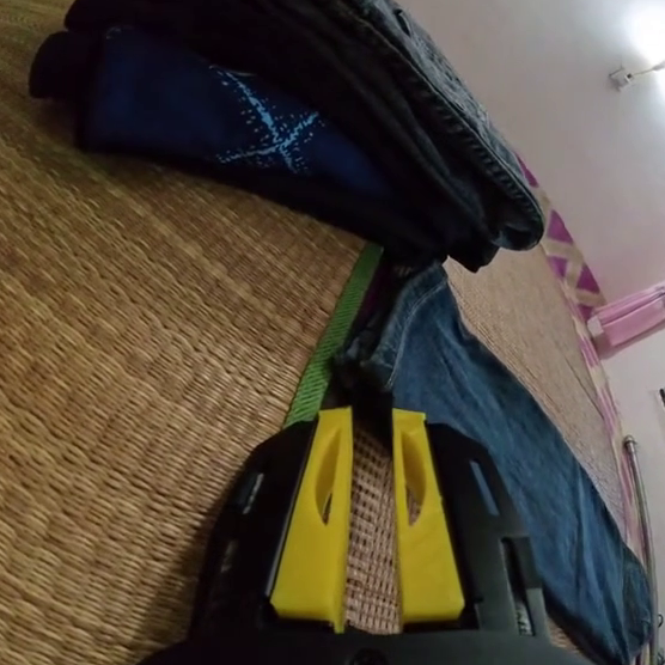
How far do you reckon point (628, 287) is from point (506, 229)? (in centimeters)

approximately 217.1 cm

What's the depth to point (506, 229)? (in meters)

approximately 0.265 m

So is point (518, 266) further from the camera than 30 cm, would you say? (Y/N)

Y

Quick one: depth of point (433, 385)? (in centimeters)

approximately 23.9 cm

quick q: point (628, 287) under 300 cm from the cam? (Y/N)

Y

